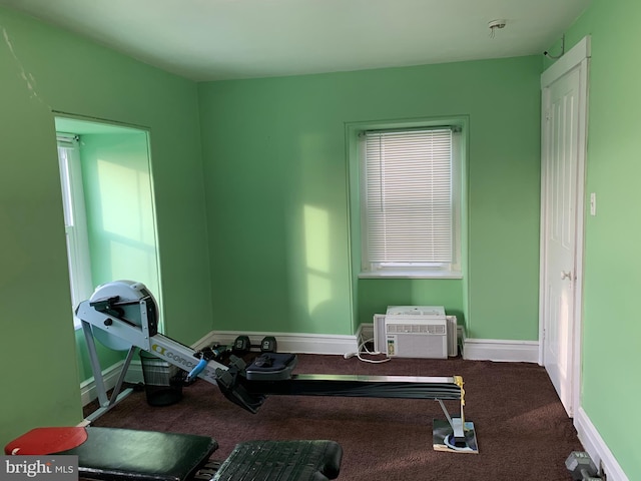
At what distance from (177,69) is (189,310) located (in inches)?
75.7

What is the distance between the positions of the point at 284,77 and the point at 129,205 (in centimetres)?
161

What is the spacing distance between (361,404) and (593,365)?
142cm

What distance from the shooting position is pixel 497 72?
11.9 feet

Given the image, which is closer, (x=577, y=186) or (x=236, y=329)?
(x=577, y=186)

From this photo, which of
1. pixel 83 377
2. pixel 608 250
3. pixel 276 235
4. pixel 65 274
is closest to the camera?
pixel 608 250

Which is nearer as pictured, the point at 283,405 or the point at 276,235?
the point at 283,405

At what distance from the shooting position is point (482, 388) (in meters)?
3.39

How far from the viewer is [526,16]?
107 inches

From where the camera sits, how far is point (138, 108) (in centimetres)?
337

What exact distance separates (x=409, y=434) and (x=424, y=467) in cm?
32

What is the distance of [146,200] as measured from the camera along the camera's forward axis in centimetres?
354

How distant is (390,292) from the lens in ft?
14.2

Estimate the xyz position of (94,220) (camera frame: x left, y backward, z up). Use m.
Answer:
(1.72, -3.66, 0.15)

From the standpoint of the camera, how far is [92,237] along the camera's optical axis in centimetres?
369

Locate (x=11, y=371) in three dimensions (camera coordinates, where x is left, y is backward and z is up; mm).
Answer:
(1553, -2418, -657)

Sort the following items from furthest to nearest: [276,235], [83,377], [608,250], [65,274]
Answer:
[276,235] → [83,377] → [65,274] → [608,250]

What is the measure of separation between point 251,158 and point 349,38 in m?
1.45

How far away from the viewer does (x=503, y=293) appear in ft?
12.5

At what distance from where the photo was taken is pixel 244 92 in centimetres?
405

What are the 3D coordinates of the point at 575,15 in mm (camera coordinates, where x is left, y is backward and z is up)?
(-1425, -2689, 1257)

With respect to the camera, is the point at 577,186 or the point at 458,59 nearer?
the point at 577,186

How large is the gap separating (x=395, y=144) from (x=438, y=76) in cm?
69
